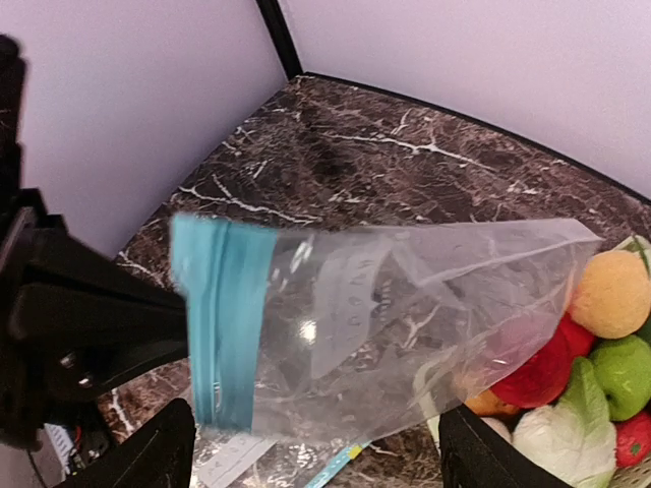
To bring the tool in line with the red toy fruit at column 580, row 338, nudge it right.
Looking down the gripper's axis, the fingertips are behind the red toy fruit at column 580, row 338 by 12 centimetres.
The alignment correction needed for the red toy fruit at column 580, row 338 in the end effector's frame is 23 centimetres right and 9 centimetres down.
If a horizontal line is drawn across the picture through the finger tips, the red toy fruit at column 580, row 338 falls above it.
